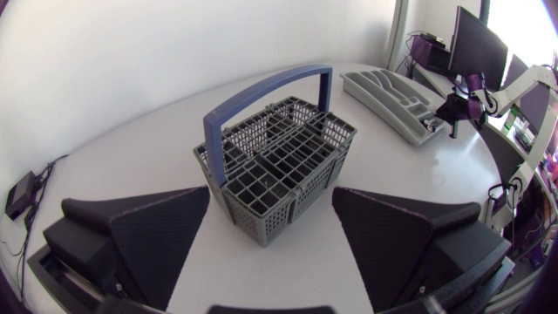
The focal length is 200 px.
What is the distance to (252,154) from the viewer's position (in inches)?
10.87

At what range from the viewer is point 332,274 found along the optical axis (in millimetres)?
240

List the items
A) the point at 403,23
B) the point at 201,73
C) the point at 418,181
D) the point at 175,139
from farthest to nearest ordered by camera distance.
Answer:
the point at 403,23 → the point at 201,73 → the point at 175,139 → the point at 418,181

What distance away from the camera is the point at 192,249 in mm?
270

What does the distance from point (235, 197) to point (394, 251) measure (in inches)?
7.28

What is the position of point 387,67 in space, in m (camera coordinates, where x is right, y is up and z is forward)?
(0.629, 0.404, 0.878)

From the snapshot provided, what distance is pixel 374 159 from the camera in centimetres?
41.2

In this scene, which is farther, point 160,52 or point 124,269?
point 160,52

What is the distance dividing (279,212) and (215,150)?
11.1 cm

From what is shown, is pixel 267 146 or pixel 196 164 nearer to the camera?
pixel 267 146

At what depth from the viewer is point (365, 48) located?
1.04m

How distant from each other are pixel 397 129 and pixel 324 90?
0.32 meters

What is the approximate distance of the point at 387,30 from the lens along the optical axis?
1.06 m

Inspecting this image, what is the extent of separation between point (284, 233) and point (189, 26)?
0.60 metres

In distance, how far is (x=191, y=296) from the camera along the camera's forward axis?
20.9 centimetres

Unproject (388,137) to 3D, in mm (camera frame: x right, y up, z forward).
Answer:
(318, 14, 468)

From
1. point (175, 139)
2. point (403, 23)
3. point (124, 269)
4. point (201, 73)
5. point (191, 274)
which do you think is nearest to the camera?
point (124, 269)

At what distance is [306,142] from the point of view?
28.3cm

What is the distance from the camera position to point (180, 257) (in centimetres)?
6.8

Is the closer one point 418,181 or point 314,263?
point 314,263

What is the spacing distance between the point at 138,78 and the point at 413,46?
1.66 metres

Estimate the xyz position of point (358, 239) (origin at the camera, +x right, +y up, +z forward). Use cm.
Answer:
(3.9, -4.3, 7.4)

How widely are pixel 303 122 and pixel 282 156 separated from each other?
77 mm
